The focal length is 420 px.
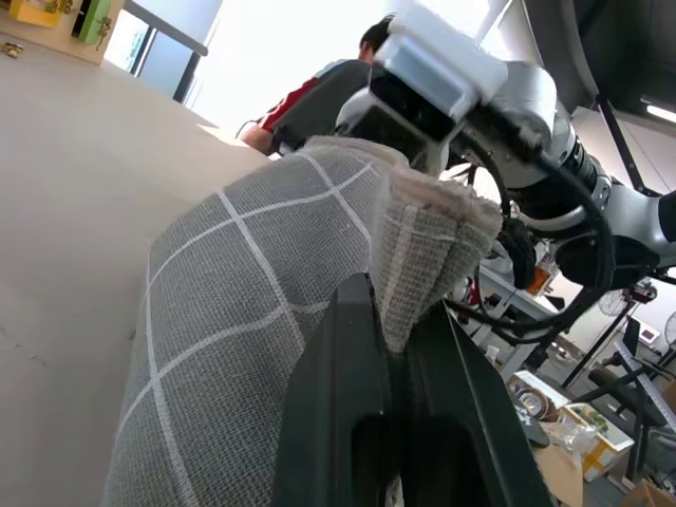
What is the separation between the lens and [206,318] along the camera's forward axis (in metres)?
0.110

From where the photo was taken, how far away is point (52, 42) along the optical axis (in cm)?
52.4

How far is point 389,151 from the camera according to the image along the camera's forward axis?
171 millimetres

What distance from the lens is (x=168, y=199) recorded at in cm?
28.4

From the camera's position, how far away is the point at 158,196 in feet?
0.916

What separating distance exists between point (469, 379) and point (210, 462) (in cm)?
5.6

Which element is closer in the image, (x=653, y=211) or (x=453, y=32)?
(x=453, y=32)

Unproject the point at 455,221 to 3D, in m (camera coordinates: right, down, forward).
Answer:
(0.018, -0.005, 0.063)

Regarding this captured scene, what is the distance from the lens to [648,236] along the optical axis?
0.313 metres

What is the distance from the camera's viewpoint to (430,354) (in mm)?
63

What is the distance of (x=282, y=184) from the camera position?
15.0 centimetres

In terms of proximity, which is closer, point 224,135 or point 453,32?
point 453,32

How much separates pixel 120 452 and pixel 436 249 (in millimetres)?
81

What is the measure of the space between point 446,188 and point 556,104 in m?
0.231

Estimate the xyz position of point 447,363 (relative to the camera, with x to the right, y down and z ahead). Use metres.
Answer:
(0.016, 0.016, 0.062)

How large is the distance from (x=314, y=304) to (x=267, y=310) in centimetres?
1.2

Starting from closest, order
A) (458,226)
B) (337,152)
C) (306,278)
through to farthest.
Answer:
(458,226), (306,278), (337,152)

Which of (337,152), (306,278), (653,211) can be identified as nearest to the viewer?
(306,278)

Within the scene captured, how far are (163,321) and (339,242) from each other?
5.5cm

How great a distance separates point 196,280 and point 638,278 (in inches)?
13.65

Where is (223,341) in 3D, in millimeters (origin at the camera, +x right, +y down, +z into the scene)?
(-28, 21, 103)

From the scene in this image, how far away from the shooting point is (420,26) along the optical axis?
13.7 centimetres

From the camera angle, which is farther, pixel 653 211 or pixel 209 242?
pixel 653 211
